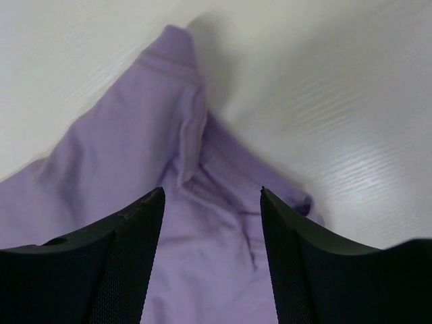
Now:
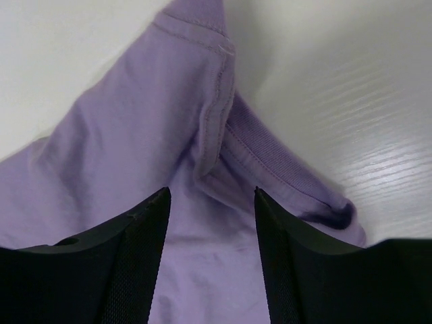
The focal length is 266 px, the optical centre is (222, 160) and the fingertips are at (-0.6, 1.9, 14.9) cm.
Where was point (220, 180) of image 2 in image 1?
[200, 184]
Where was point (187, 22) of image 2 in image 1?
[166, 59]
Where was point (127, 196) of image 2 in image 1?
[120, 203]
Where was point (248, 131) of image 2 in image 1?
[220, 141]
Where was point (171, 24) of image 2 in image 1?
[153, 61]
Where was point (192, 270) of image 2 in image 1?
[181, 267]
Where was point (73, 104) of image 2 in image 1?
[69, 128]
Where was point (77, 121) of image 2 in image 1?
[73, 142]
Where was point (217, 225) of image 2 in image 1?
[200, 224]
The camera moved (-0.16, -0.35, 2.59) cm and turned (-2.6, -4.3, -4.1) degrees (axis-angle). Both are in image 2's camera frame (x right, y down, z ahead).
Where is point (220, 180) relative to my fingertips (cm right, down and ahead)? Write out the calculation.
Match in image 1: (200, 184)
Lens distortion: small
Without the rotation = (200, 184) rotated by (2.6, 4.3, 4.1) degrees = (219, 171)
Parallax in y = 171 − 180 = -9 px, too small to triangulate
Estimated depth ≈ 16.3 cm
Right of the camera = (x − centre x) × depth ÷ focal length = (220 − 222) × 16.3 ÷ 266 = -0.1 cm
Down from the camera = (y − centre y) × depth ÷ focal length = (180 − 160) × 16.3 ÷ 266 = 1.2 cm
From the fingertips = (right, down, depth) − fingertips = (-0.1, 1.2, 16.3) − (-0.6, 1.9, 14.9) = (0.5, -0.7, 1.4) cm
Between the fingers? maybe
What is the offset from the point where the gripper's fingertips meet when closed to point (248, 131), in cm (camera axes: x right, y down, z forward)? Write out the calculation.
Match in image 1: (220, 141)
Lens distortion: small
Without the rotation = (220, 141) rotated by (2.6, 4.3, 4.1) degrees = (242, 129)
Parallax in x = 242 − 248 = -6 px, too small to triangulate
Estimated depth ≈ 15.2 cm
Right of the camera = (x − centre x) × depth ÷ focal length = (248 − 222) × 15.2 ÷ 266 = 1.5 cm
Down from the camera = (y − centre y) × depth ÷ focal length = (131 − 160) × 15.2 ÷ 266 = -1.7 cm
From the fingertips = (right, down, depth) − fingertips = (1.5, -1.7, 15.2) − (-0.6, 1.9, 14.9) = (2.1, -3.6, 0.3) cm
Between the fingers? no
